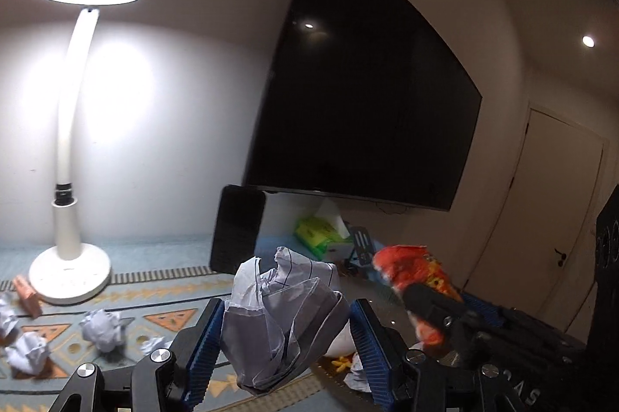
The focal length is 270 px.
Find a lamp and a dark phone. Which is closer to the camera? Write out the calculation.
Lamp: at (72, 271), depth ≈ 32.1 cm
Dark phone: at (240, 212), depth ≈ 44.0 cm
Compare the depths: 32.1 < 44.0
Closer to the camera: lamp
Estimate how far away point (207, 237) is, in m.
0.564
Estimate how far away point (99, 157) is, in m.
0.366
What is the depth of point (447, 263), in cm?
151.7
